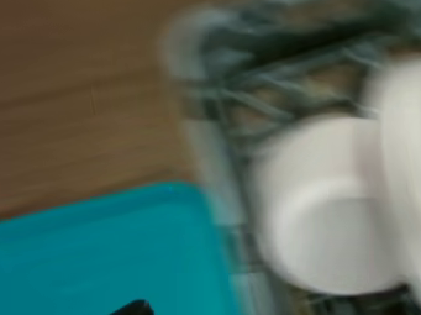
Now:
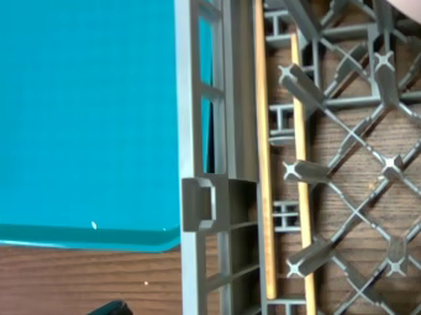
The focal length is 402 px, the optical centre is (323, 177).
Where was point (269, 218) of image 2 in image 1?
out of view
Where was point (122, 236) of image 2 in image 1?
out of view
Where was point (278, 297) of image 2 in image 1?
out of view
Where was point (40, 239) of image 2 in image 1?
out of view
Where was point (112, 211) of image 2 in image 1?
out of view
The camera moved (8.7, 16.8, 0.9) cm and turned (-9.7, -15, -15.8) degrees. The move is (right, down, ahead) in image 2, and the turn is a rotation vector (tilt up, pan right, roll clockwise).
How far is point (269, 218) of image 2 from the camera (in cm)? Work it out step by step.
Match in image 1: out of view, so can't triangulate
Estimated depth ≈ 29.1 cm
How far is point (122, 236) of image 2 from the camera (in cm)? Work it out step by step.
Match in image 1: out of view, so can't triangulate
Estimated depth ≈ 32.9 cm
